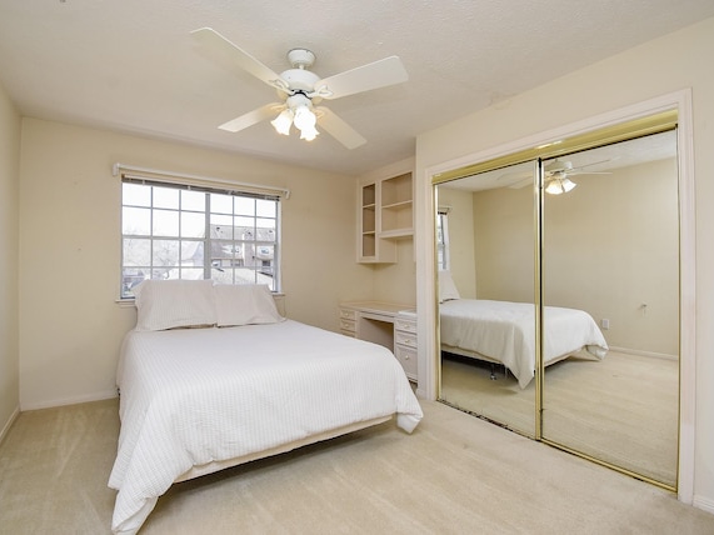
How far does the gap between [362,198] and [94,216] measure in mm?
2853

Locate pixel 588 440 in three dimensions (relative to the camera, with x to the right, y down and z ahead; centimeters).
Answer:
(144, 108, 229)

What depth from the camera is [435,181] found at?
3.16m

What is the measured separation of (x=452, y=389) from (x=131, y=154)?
3.56 m

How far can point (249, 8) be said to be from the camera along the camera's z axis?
1.68 m

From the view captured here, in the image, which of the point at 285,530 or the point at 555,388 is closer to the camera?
the point at 285,530

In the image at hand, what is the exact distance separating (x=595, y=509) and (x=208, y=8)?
299cm

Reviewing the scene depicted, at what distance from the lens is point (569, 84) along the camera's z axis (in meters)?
2.29

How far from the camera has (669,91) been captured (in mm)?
1900

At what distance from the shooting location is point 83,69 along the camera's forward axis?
7.25 feet

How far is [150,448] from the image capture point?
155 cm

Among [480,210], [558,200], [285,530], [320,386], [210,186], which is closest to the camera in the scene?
[285,530]

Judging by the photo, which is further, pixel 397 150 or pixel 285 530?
pixel 397 150

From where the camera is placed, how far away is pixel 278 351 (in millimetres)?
2304

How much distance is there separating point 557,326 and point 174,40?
2.91 metres

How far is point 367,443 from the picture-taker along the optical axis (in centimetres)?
238

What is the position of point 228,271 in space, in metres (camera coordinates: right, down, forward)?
(-1.38, 0.05, 3.88)

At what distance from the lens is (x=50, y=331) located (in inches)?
118

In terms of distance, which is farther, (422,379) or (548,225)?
(422,379)

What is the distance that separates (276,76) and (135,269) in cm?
252

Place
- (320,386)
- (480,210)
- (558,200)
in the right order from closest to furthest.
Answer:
(320,386)
(558,200)
(480,210)

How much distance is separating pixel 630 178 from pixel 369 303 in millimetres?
3048

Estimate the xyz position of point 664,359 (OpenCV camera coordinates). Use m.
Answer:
(1.71, 0.51, 2.05)
